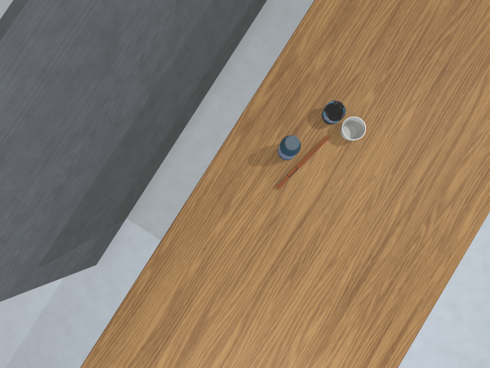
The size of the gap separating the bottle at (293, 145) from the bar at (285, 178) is 0.7 in.
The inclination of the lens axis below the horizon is 86 degrees.
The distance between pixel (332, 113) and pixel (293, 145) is 7.0 in.
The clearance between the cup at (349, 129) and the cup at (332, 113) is 0.3 in.
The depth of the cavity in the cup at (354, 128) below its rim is 1.5 in.
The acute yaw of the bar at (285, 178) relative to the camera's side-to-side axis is 45 degrees.
